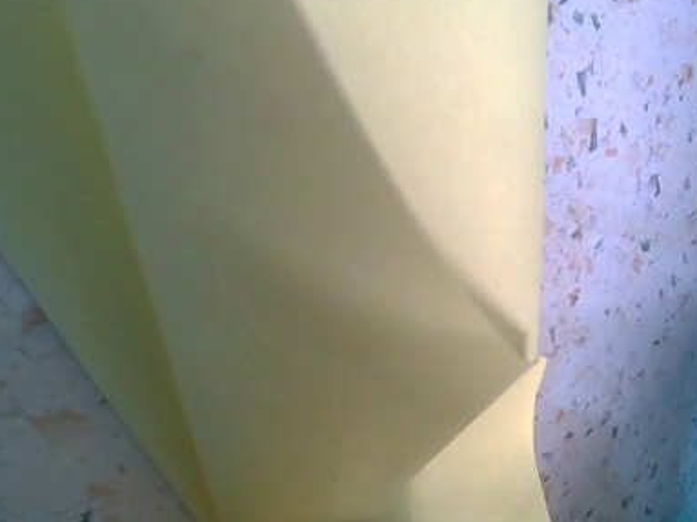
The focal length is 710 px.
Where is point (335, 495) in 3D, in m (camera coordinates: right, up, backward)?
(-0.002, -0.028, -0.084)

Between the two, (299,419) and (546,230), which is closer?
(299,419)

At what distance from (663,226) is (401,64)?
70mm

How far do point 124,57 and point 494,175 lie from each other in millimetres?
47

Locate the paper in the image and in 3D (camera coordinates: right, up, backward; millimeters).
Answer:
(330, 250), at (-2, 1, -76)

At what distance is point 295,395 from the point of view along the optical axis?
78 millimetres

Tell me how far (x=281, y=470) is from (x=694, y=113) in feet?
0.312

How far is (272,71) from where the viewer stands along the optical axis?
68 millimetres

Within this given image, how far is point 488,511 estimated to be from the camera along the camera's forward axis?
104 millimetres

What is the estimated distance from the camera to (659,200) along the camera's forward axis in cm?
12.1

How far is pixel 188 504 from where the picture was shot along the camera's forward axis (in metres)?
0.073

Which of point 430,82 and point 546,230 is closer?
point 430,82

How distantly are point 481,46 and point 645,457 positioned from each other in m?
0.097

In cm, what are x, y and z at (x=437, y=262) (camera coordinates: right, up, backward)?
(1.1, 0.0, -8.6)

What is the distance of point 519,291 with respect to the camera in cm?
9.8

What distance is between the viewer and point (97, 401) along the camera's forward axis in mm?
65

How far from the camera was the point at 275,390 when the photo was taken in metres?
0.076

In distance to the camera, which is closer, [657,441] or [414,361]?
[414,361]
